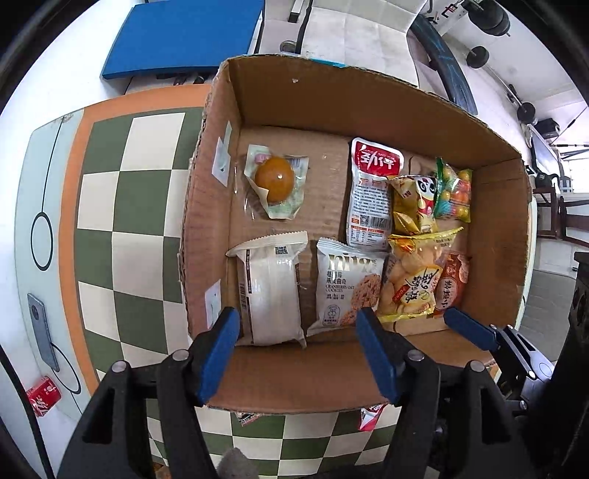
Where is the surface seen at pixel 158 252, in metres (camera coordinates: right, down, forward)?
(-0.148, 0.003, 0.211)

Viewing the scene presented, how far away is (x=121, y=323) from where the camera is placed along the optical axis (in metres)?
0.209

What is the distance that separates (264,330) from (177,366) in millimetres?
134

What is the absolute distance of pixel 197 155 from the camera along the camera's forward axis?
0.113 meters

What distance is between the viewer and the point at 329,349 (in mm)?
215

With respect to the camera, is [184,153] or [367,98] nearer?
[367,98]

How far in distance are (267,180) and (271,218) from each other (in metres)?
0.039

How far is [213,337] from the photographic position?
0.288 ft

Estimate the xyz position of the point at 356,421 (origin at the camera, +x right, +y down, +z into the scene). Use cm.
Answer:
(9.9, 28.3, 28.2)

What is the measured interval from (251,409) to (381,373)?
0.321ft

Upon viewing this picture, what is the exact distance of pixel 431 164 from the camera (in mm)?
231

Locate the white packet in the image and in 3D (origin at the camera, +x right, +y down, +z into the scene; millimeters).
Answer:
(270, 291), at (-22, 37, 194)

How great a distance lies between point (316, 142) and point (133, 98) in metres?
0.250

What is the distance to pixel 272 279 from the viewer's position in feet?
0.639

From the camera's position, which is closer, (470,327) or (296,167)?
(470,327)

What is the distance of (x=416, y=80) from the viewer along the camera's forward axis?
1.732ft

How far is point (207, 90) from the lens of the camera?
199mm
